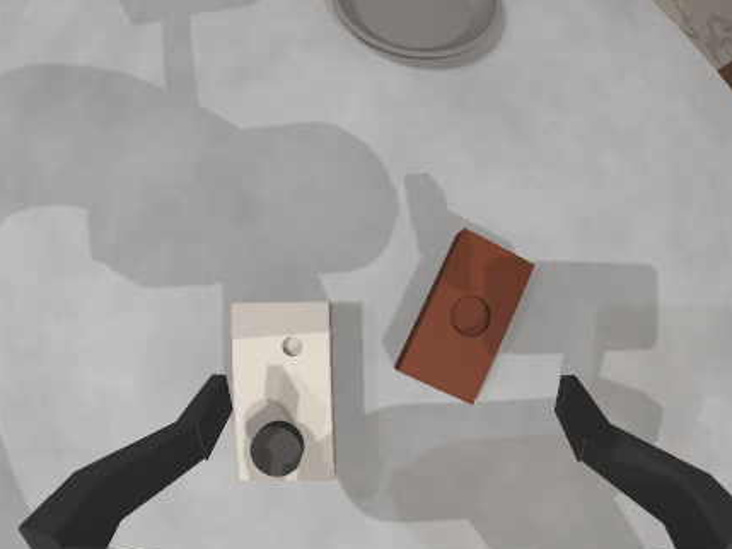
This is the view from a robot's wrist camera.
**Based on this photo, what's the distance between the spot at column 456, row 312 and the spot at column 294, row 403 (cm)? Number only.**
8

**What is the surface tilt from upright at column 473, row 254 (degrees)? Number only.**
90

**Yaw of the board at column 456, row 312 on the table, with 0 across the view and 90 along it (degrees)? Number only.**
64

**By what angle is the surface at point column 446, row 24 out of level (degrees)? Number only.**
0

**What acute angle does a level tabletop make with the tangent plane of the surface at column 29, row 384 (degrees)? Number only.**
0

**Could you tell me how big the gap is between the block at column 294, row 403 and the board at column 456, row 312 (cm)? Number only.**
3

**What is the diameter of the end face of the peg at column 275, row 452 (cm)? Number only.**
2

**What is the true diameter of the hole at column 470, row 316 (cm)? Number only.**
2

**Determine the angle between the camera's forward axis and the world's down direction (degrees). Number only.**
7

